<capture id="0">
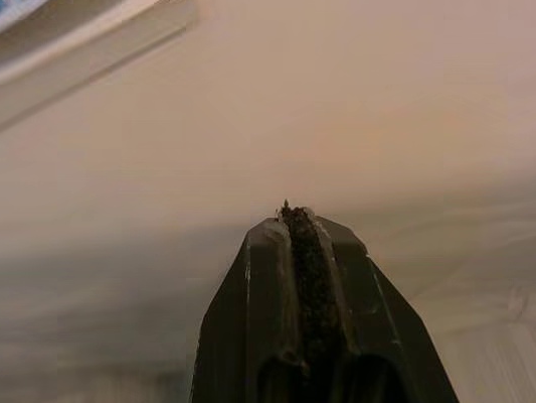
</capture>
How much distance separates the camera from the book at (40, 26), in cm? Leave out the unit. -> 13.4
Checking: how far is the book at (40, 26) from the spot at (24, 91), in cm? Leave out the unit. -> 2.3
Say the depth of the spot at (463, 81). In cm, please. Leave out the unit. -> 13.1
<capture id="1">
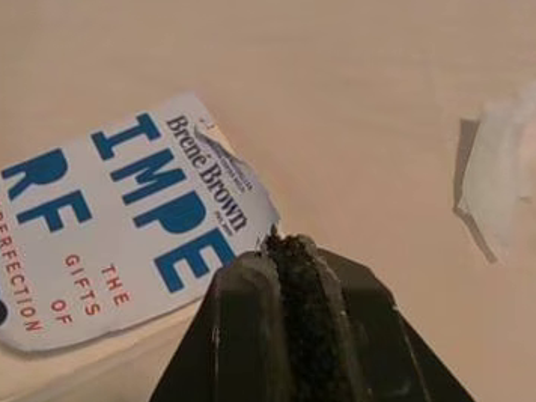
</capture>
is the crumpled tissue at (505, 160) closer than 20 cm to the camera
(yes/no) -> no
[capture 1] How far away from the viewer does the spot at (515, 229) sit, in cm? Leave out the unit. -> 35.5
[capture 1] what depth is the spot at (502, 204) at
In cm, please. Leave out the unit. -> 35.8
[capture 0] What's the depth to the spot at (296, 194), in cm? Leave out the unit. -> 11.8
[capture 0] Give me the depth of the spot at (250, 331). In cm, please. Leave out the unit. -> 6.1
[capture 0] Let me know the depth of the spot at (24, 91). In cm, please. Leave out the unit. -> 13.4
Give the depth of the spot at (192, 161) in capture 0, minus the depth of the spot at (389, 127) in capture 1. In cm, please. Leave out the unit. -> -26.4
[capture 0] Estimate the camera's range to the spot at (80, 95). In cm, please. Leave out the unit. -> 13.4
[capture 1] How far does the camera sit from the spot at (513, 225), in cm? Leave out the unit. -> 35.6
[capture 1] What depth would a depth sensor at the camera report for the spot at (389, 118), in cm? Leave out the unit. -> 39.2
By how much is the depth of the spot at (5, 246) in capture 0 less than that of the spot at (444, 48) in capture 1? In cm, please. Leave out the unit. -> 29.7
